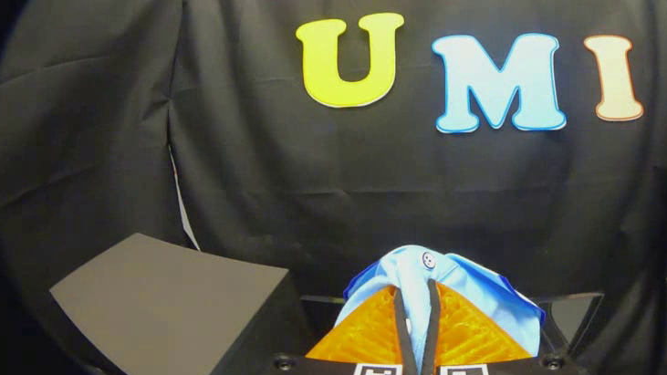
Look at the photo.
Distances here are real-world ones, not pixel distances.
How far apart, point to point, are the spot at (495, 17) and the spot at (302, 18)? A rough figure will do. About 58 centimetres.
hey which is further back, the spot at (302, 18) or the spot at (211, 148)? The spot at (211, 148).
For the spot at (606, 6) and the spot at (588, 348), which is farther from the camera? The spot at (588, 348).
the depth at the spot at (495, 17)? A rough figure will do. About 59 centimetres.
